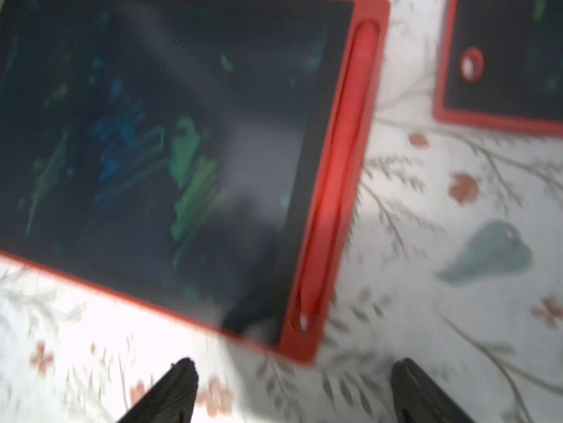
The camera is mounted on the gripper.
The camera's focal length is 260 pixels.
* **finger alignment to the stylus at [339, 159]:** 0.6 inches to the right; 2.5 inches up
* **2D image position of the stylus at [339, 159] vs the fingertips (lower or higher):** higher
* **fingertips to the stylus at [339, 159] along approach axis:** 1.6 inches
